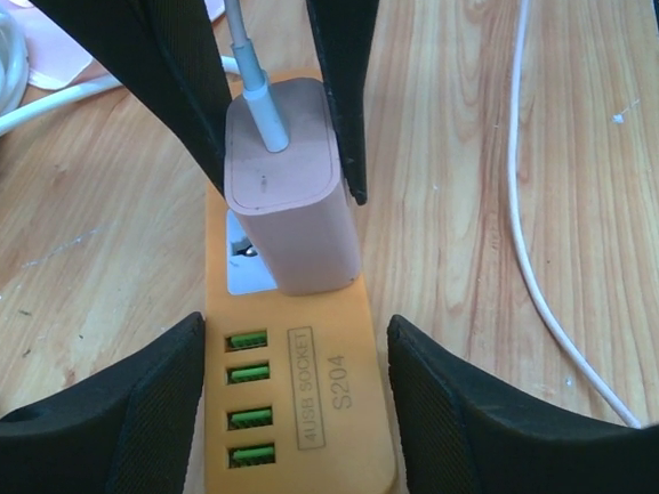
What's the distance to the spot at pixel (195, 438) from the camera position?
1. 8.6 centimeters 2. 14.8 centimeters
2

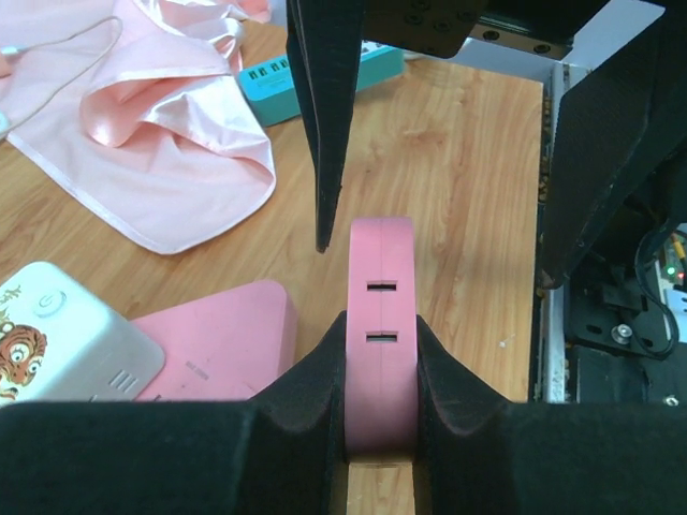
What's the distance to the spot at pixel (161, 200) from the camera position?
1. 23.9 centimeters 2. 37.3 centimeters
2

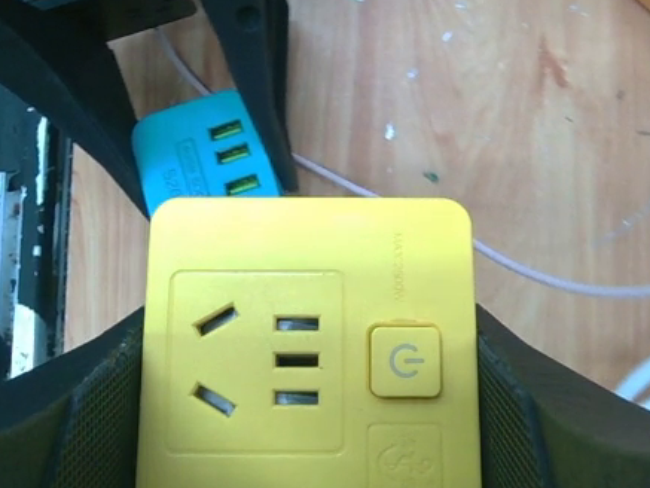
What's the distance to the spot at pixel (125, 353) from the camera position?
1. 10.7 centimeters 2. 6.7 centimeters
1

